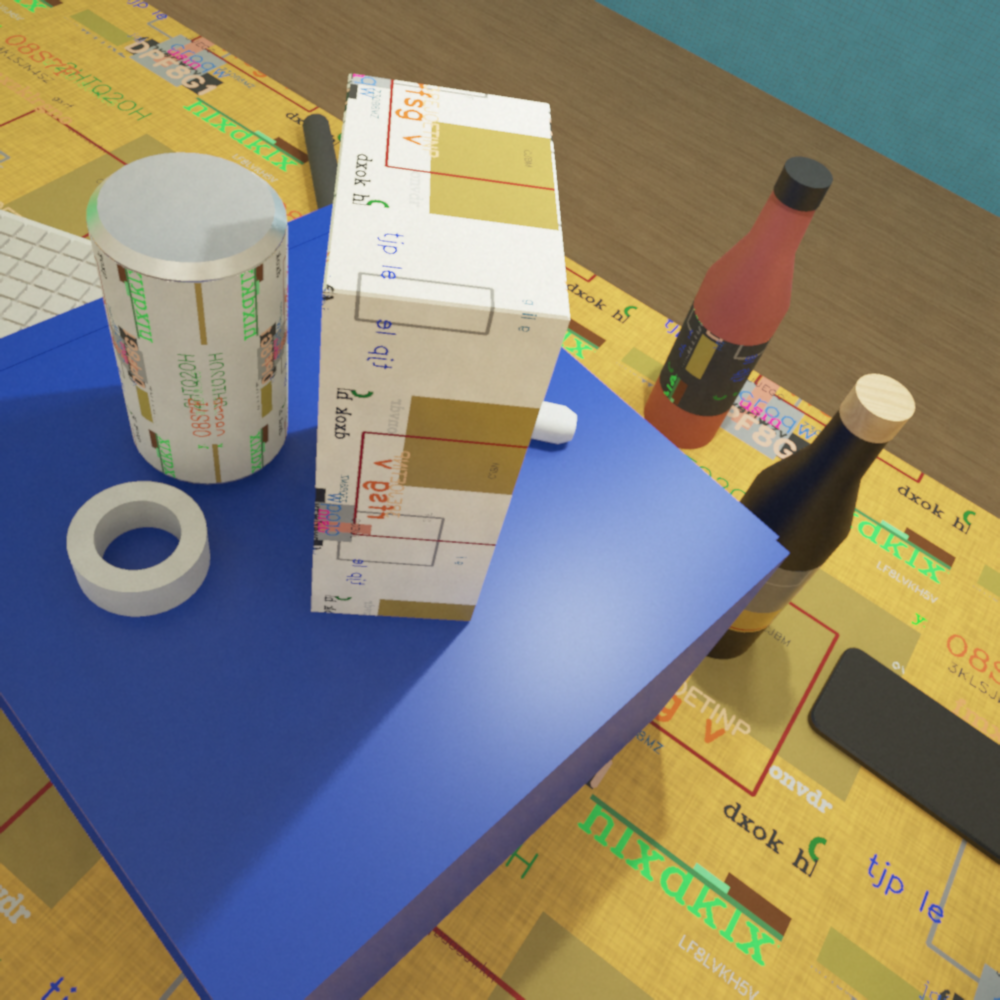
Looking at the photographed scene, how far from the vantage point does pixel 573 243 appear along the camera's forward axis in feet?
7.023

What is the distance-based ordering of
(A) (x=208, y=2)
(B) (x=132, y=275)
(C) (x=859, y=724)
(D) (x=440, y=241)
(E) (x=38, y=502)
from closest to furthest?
(D) (x=440, y=241) → (B) (x=132, y=275) → (E) (x=38, y=502) → (C) (x=859, y=724) → (A) (x=208, y=2)

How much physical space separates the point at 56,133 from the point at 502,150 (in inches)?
26.72

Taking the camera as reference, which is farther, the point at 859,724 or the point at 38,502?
the point at 859,724

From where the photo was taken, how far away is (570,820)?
54.3 cm

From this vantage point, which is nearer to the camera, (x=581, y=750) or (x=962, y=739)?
(x=581, y=750)

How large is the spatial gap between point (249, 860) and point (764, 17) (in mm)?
2792

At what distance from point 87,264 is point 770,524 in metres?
0.530

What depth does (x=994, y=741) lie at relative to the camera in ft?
2.019

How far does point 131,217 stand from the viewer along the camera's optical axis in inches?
12.28

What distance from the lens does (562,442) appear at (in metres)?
0.446

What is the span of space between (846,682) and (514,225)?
0.466m

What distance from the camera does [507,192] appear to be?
0.898ft

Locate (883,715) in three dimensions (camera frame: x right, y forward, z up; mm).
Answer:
(251, 611, -141)

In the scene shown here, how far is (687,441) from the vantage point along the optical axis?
0.718m

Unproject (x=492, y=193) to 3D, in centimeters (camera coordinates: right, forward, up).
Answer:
(-0.2, 27.2, 8.9)

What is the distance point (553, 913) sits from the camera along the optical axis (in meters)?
0.512
